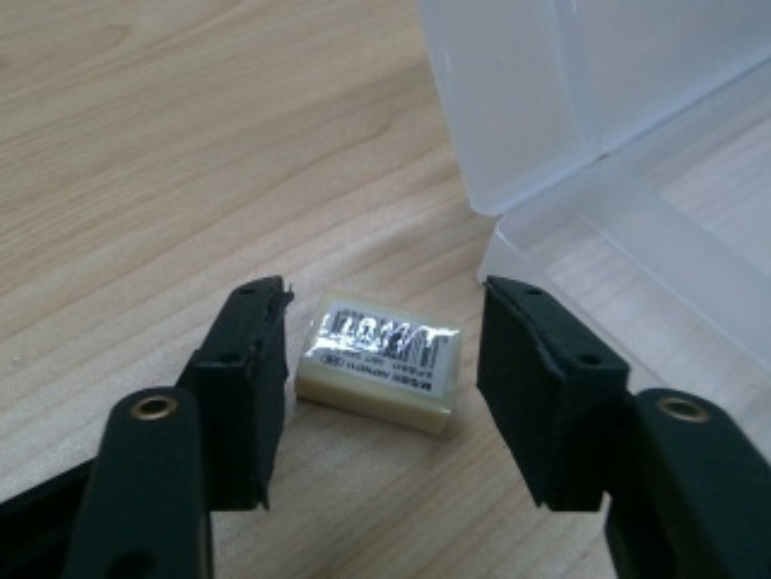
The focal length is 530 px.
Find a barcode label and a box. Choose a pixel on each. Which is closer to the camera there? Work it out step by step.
Barcode label: pixel (377, 346), depth: about 11.0 cm
Box: pixel (646, 112), depth: about 14.5 cm
Compare the depths: 11.0 < 14.5
Closer to the camera: barcode label
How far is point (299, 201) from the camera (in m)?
0.148
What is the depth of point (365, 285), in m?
0.133
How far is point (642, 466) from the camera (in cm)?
6.2
